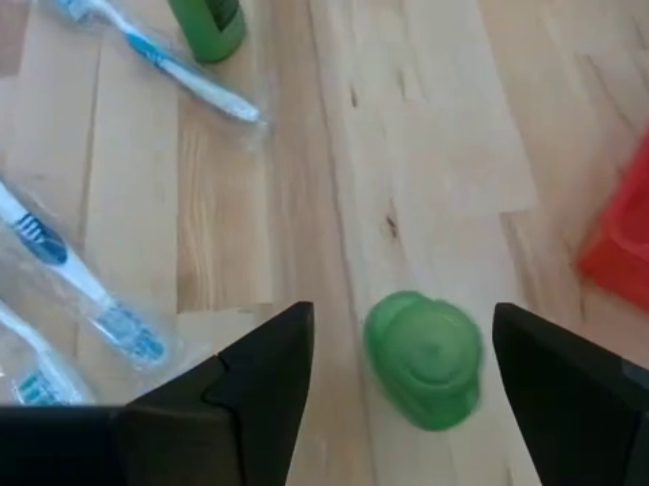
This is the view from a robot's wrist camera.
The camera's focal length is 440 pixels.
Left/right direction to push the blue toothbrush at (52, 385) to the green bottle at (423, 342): right.
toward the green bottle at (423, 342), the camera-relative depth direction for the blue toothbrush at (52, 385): closer
